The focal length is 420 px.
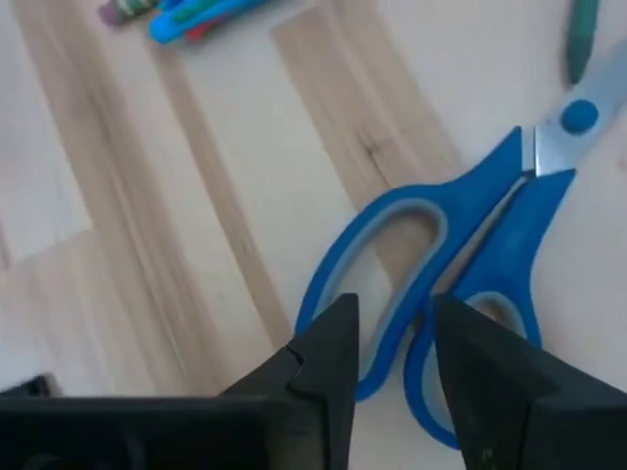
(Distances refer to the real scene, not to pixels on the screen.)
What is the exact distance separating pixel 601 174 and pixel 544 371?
0.310 feet

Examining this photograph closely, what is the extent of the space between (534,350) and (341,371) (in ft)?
0.112

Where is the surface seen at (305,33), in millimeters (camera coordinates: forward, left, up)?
(155, 3, 73)

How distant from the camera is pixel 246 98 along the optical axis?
15.6 cm

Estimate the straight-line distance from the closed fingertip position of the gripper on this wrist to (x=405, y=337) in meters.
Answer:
0.029

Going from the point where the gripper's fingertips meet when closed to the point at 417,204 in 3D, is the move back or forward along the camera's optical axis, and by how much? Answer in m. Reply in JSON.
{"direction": "forward", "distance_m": 0.027}

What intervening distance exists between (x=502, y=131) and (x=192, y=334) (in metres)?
0.124

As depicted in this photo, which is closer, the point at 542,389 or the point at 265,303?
the point at 542,389

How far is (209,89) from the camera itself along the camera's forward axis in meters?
0.160

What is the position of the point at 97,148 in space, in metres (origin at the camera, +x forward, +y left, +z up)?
(0.166, 0.079, 0.032)

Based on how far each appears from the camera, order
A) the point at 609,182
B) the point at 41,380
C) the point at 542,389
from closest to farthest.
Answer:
the point at 542,389 < the point at 609,182 < the point at 41,380

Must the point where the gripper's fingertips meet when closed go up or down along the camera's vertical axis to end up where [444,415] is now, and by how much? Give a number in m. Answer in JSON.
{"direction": "down", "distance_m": 0.035}

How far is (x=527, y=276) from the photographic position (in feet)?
0.408

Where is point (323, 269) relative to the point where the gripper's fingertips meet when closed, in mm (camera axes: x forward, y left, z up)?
(31, 18, 8)

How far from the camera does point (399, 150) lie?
142 millimetres

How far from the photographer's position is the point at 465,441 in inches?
3.18

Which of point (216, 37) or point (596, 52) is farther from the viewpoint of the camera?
point (216, 37)

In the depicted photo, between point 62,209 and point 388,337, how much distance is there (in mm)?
127

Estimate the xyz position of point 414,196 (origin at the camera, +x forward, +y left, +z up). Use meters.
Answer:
(0.134, -0.033, 0.012)

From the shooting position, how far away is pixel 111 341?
0.155 meters

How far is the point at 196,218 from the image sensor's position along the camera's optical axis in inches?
6.07

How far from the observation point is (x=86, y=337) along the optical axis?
0.157 meters

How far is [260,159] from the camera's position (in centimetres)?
15.2

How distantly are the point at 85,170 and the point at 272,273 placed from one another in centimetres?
8.1

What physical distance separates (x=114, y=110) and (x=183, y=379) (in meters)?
0.102

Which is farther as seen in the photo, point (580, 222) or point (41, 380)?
point (41, 380)

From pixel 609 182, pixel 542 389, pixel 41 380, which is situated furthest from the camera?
pixel 41 380
